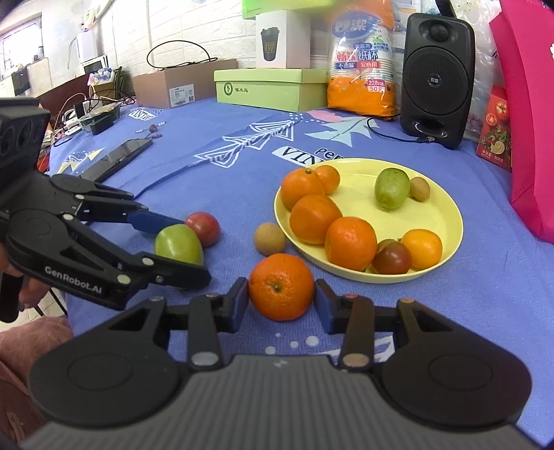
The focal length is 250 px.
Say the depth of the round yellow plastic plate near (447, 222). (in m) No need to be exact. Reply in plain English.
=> The z-distance from the camera to the round yellow plastic plate near (447, 222) is 0.22 m.
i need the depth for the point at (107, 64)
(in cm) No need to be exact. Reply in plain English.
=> Measured from the camera, the point at (107, 64) is 148 cm away.
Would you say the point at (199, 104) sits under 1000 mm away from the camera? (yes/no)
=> Yes
